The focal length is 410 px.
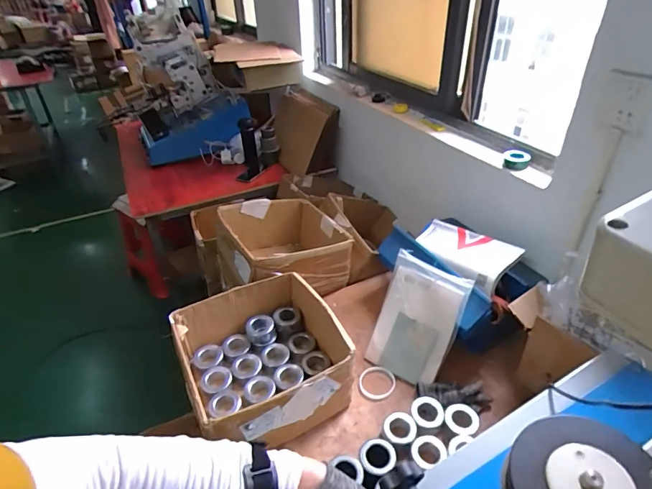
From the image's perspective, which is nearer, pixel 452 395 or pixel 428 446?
pixel 428 446

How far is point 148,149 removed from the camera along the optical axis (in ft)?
5.561

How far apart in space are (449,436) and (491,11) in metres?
1.179

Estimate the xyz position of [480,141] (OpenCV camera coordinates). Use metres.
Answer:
(0.426, -0.285, 1.133)

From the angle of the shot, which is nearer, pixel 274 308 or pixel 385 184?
pixel 274 308

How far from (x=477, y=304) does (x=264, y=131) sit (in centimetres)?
121.0

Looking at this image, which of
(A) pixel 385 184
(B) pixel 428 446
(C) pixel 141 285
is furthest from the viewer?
(C) pixel 141 285

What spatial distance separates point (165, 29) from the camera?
2266mm

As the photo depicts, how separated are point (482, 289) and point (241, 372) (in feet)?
1.934

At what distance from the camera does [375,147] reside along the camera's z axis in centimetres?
161.0

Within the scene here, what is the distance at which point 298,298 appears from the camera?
103.1 centimetres

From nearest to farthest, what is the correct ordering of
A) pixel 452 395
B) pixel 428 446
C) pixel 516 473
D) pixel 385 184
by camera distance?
pixel 516 473 → pixel 428 446 → pixel 452 395 → pixel 385 184

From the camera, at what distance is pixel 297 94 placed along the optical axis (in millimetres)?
1728

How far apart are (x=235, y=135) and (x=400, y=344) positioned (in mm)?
1146

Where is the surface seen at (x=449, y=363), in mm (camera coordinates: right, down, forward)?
(313, 302, 1040)

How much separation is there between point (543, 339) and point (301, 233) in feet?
2.519

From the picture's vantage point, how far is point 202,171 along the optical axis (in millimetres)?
1704

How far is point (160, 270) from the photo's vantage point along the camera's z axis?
1942 millimetres

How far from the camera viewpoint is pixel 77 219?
2.522m

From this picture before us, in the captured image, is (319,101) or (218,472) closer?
(218,472)

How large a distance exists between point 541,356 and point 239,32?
7.065ft

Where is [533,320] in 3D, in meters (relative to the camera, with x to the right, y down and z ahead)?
(0.440, 0.161, 0.871)

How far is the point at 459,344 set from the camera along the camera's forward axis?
1080mm
